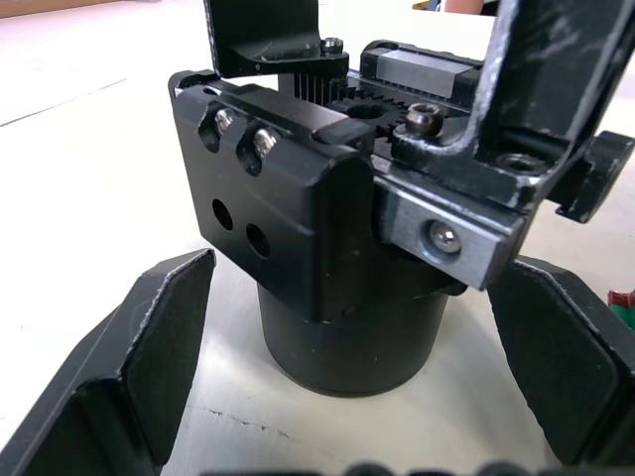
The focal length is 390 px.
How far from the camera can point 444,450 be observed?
0.275 ft

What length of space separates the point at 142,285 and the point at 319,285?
0.035 meters

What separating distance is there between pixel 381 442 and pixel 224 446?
3.4 centimetres

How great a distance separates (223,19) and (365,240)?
4.7cm

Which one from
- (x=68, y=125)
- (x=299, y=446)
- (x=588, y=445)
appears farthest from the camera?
(x=68, y=125)

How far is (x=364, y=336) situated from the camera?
75 mm

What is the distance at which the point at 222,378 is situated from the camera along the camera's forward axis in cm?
9.6

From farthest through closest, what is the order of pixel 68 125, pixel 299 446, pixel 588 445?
pixel 68 125 → pixel 299 446 → pixel 588 445

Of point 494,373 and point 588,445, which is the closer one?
point 588,445

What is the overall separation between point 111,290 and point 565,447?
0.117 metres

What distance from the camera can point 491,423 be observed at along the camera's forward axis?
8.8cm

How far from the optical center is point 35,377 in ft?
0.309

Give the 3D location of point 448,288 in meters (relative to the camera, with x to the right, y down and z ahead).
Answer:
(0.024, 0.009, 0.070)

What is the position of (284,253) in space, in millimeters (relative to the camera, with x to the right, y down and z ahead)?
(-5, 3, 60)

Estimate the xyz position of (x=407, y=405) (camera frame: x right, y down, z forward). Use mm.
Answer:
(21, 40, 92)

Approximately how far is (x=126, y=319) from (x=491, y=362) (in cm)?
8.6

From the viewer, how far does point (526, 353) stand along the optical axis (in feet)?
0.255

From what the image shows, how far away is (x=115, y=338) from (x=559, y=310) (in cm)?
7.4

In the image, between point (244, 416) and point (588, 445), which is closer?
point (588, 445)

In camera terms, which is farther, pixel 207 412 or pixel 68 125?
pixel 68 125

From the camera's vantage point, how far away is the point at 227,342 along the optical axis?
4.07 inches

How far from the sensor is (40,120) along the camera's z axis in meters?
0.199

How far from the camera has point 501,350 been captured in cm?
10.2
